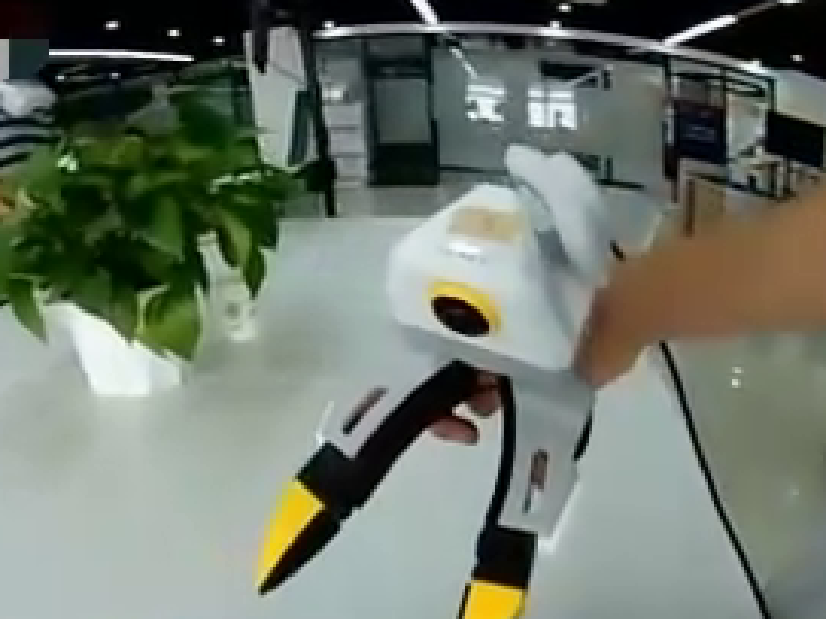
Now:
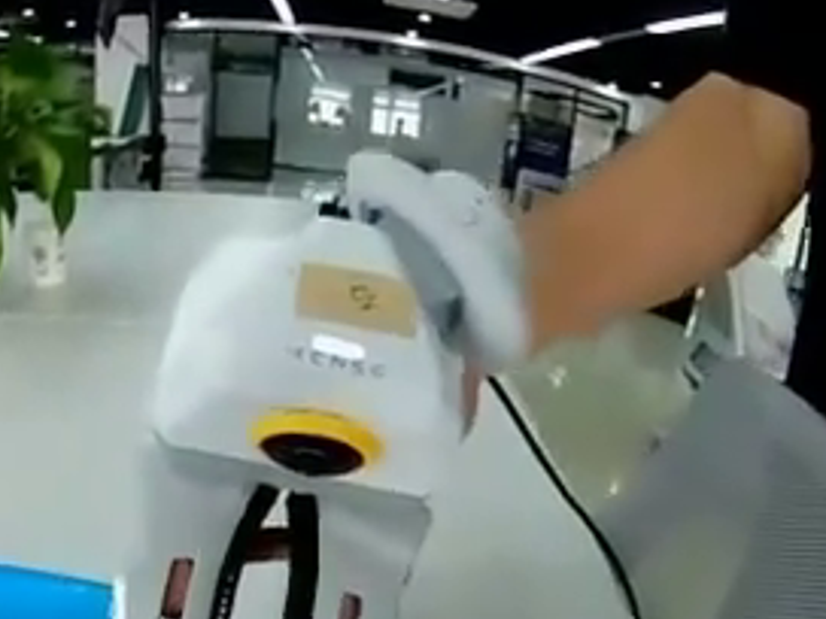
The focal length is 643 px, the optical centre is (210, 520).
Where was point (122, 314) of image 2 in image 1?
[320, 372]
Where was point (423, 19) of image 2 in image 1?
[563, 9]
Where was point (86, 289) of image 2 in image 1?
[282, 345]
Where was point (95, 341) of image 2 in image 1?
[296, 406]
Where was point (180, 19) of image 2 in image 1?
[326, 29]
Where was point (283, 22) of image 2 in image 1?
[428, 23]
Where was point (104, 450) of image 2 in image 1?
hidden
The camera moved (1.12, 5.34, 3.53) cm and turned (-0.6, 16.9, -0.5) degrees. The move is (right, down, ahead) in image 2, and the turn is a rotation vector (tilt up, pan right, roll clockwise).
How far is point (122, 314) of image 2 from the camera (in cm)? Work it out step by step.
Match in image 1: (320, 372)
Lens distortion: too large to triangulate
Depth by eye ≈ 69.4 cm
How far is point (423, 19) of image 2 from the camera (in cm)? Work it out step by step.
Match in image 1: (563, 9)
Lens distortion: too large to triangulate
Depth by eye ≈ 424.7 cm
